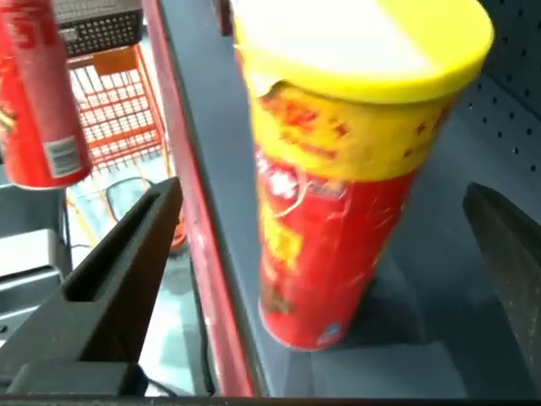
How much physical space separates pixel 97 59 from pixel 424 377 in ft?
2.415

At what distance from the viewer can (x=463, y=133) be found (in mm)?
397

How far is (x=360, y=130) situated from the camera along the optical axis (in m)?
0.098

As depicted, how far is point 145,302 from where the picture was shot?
9.4cm

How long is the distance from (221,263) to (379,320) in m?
0.128

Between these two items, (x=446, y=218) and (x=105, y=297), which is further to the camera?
(x=446, y=218)

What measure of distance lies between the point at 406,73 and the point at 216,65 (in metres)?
0.420

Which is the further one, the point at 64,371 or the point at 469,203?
the point at 469,203

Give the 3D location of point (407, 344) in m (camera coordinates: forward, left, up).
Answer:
(0.250, -0.096, -0.099)

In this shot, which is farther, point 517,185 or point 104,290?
point 517,185

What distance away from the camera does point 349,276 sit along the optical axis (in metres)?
0.163

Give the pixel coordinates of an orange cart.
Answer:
(109, 78)

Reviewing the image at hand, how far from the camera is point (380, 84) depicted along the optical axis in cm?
8.6

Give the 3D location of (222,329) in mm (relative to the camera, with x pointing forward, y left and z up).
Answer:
(269, 34, -91)

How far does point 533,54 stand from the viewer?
1.001 feet

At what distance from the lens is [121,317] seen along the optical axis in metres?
0.081

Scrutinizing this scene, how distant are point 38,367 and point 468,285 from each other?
290 mm

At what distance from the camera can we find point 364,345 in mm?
250
